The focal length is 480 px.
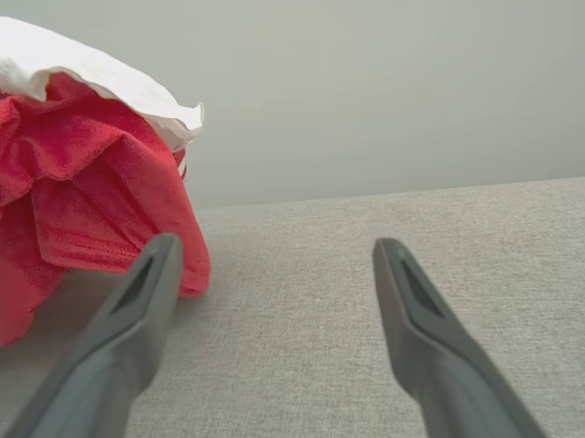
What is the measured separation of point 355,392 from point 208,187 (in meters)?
0.466

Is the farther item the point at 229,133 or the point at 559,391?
the point at 229,133

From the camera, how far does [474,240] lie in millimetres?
308

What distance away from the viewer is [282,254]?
32.5 centimetres

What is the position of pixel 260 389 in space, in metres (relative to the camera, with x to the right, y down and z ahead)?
(-0.015, 0.080, 0.228)

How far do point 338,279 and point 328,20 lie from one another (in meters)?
0.318

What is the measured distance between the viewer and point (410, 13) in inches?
18.83

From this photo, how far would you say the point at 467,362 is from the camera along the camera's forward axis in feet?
0.253

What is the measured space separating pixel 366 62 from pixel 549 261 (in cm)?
30.7

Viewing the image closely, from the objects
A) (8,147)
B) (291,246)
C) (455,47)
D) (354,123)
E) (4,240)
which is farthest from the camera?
(354,123)

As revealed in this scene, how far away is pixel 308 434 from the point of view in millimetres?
206

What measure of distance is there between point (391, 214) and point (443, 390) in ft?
0.949

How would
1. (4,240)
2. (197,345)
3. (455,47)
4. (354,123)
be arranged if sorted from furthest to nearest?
1. (354,123)
2. (455,47)
3. (197,345)
4. (4,240)

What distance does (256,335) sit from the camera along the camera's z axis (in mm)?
260

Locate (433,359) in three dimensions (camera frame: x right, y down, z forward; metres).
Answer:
(0.022, 0.023, 0.080)

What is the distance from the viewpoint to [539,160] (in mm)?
531

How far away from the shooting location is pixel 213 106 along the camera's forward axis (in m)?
0.579

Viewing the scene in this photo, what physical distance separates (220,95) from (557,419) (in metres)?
0.475

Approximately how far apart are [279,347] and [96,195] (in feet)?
0.397

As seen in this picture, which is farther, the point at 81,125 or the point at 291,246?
the point at 291,246

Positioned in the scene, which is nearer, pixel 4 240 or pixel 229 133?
pixel 4 240

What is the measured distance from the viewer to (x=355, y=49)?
1.666 ft

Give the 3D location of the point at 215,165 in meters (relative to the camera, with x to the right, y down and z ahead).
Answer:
(-0.102, -0.071, 0.625)
